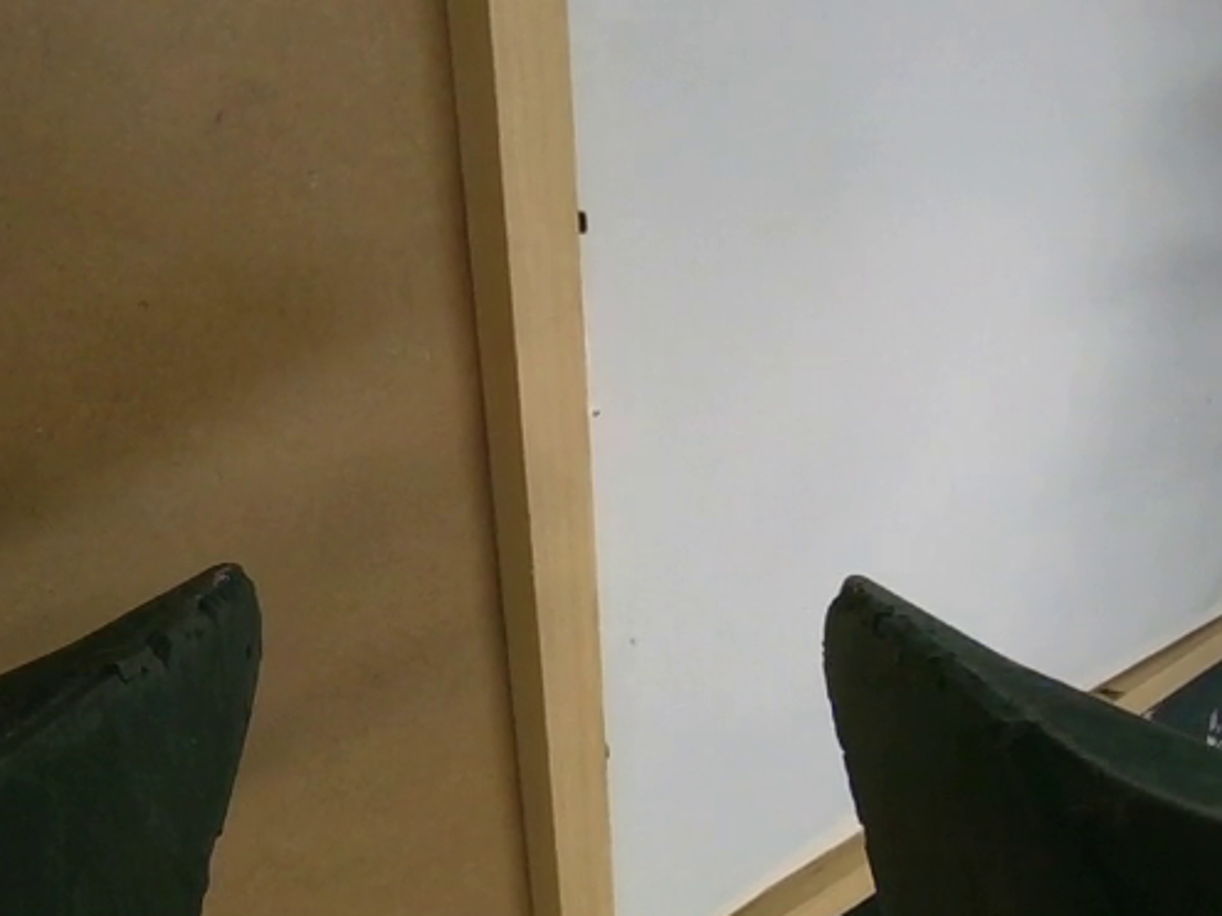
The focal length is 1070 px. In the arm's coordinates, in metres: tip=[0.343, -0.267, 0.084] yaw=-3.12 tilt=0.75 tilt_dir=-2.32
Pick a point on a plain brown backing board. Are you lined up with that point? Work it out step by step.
Plain brown backing board: pixel (3, 307)
Going straight down, the gripper lands at: (351, 453)
Offset right in the image ≈ -0.054 m
Offset up in the image ≈ 0.034 m
Image right, in the arm's axes = (cos(yaw), sin(yaw)) = (cos(-3.12), sin(-3.12)) = (-1.000, -0.022)
Image up, in the arm's axes = (-sin(yaw), cos(yaw)) = (0.022, -1.000)
Move = offset right * image right + offset up * image up = -0.054 * (-1.000, -0.022) + 0.034 * (0.022, -1.000) = (0.055, -0.033) m
Goal = tip + move = (0.343, -0.267) + (0.055, -0.033) = (0.398, -0.300) m
Distance to move = sqrt(0.055^2 + (-0.033)^2) = 0.064 m
Lined up (within 0.02 m)? 0.064 >= 0.02, so no
